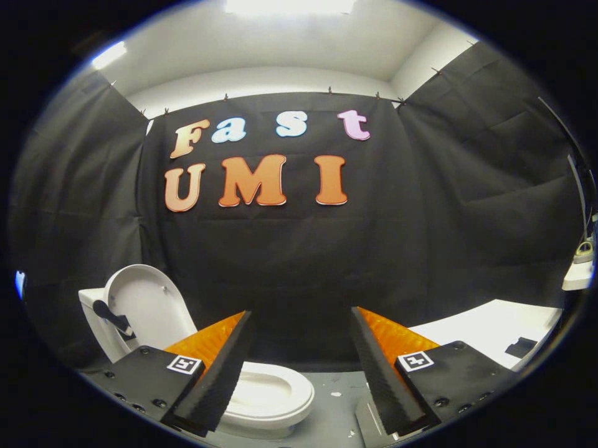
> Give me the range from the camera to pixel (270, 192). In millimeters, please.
roughly 1204 millimeters
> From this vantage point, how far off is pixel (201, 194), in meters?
roughly 1.229 meters
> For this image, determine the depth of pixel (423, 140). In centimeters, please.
roughly 106.9 centimeters
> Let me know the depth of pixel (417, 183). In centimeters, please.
roughly 114.4 centimeters
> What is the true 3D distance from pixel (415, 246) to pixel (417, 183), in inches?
roughly 18.7 inches
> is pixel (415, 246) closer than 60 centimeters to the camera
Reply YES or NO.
NO
